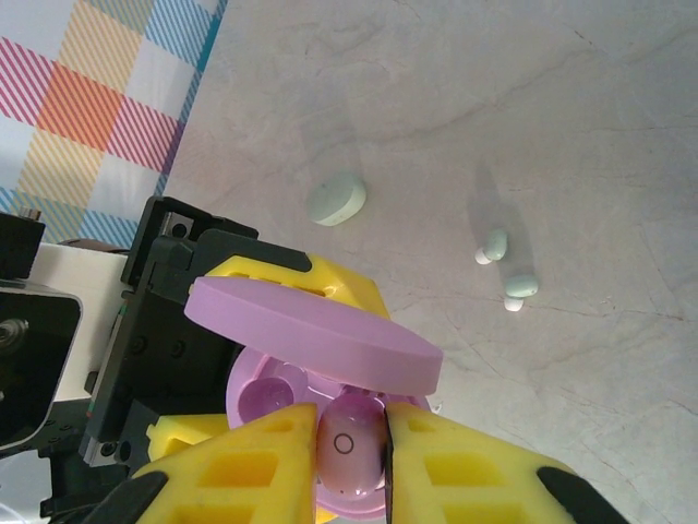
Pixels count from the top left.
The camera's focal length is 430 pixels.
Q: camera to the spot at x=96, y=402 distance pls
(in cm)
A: 14.0 centimetres
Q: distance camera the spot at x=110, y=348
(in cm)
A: 14.9 centimetres
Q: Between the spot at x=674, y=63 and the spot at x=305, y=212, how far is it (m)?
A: 0.306 metres
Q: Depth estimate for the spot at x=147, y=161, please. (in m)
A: 0.665 metres
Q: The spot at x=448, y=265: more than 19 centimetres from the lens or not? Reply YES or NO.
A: YES
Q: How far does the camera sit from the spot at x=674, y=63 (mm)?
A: 258 millimetres
